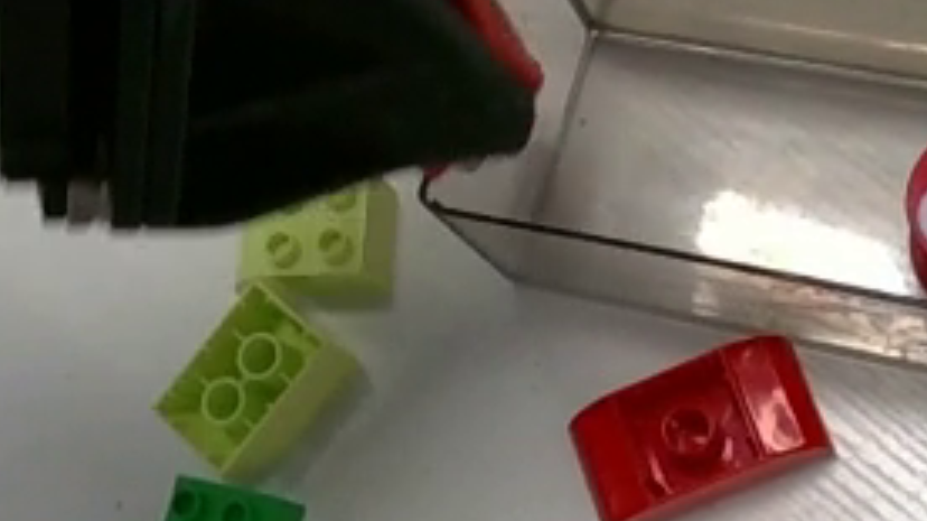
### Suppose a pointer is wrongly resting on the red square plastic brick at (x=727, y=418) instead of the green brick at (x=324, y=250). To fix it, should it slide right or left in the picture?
left

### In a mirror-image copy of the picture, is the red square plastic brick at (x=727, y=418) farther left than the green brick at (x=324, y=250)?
yes

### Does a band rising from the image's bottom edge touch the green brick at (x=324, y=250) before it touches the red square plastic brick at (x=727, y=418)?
no

